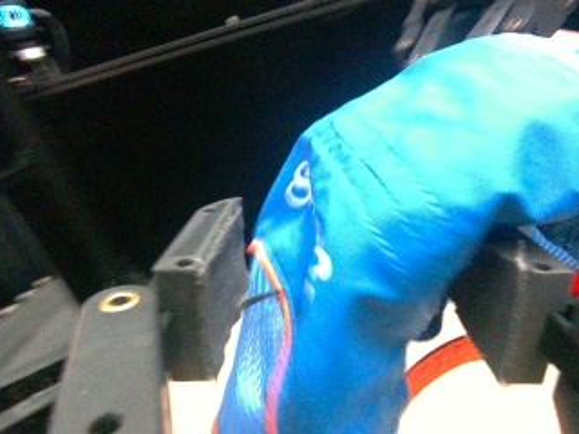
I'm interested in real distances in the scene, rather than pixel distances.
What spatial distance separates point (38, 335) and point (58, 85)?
1318 mm

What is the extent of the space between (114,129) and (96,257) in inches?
18.47

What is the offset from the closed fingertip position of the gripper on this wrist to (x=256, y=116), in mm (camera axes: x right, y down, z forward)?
(-110, -296, 1020)

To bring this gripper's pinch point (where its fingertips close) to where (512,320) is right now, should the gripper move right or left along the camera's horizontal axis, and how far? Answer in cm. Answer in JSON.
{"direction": "right", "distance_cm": 2.9}

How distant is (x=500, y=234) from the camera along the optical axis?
0.079m

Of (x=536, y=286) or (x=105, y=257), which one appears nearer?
(x=536, y=286)

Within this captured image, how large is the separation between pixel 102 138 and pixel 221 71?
47.6 centimetres

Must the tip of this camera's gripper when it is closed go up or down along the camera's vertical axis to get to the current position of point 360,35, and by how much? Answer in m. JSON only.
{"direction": "up", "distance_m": 0.457}

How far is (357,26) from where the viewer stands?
37.38 inches

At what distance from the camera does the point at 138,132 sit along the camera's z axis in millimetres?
1236

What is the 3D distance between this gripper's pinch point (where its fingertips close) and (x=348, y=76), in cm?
99.2

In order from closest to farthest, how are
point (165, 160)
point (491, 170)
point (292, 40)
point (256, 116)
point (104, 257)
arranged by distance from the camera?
point (491, 170) < point (292, 40) < point (256, 116) < point (165, 160) < point (104, 257)

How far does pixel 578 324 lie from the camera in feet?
0.219

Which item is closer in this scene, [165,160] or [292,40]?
[292,40]

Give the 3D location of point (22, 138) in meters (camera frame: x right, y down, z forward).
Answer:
(-0.809, -0.239, 1.223)

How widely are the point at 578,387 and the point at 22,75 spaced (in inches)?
57.04

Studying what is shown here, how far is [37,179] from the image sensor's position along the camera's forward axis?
1288 mm

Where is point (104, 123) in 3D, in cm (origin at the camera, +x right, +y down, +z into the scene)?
(-57.2, -28.8, 123.7)

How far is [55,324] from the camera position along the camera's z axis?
6.441 ft

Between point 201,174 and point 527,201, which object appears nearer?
point 527,201

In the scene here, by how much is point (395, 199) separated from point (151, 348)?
50mm

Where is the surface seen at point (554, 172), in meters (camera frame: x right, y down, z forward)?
(0.048, -0.008, 0.069)

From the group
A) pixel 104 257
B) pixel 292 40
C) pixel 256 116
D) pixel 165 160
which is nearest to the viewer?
pixel 292 40

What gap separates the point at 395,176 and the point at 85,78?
1290 mm

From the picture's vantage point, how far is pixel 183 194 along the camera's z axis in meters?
1.338

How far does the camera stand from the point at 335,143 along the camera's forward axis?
0.282 feet

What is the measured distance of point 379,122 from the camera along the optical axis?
0.085 metres
